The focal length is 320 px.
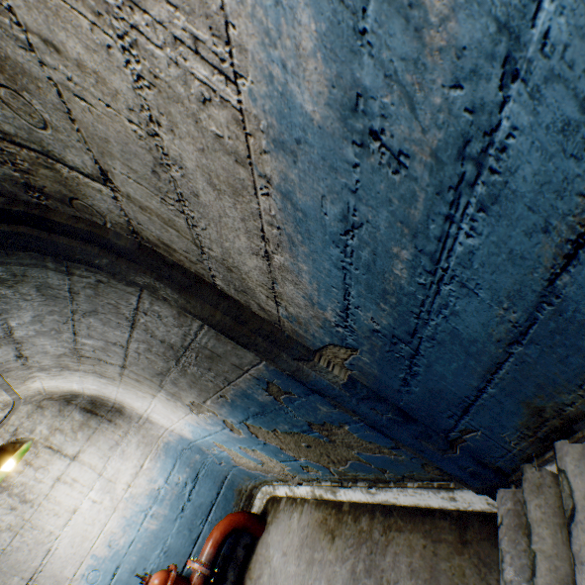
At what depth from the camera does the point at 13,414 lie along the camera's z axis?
3.07m

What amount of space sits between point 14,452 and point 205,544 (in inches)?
85.3

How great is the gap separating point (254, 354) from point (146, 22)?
48.0 inches

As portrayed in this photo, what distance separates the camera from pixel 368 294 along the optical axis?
1028mm

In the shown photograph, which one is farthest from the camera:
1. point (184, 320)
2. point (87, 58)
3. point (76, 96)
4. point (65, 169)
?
point (184, 320)

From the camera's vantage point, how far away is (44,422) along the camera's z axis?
11.0 feet

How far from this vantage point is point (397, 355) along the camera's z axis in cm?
120

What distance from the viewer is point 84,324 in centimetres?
194

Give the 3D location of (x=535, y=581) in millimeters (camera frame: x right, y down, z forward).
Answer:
(928, 1106, 1168)

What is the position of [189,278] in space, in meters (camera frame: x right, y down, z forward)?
(-0.41, -0.05, 1.27)

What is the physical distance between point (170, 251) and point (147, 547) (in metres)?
3.79

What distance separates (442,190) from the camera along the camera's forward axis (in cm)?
72

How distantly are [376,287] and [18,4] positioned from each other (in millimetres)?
1132

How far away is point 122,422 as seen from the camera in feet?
12.5

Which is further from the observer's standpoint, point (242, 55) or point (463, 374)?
point (463, 374)

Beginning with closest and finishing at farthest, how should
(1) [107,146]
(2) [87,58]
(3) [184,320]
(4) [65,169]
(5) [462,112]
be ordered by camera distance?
(5) [462,112]
(2) [87,58]
(1) [107,146]
(4) [65,169]
(3) [184,320]

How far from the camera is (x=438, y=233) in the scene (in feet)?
2.60

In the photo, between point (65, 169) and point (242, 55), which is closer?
point (242, 55)

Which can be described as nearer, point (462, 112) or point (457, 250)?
point (462, 112)

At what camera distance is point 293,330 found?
4.37 feet

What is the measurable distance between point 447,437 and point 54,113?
197 centimetres

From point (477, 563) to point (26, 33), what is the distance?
2.84 m

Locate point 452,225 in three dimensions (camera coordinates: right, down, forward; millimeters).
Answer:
(390, -162, 764)
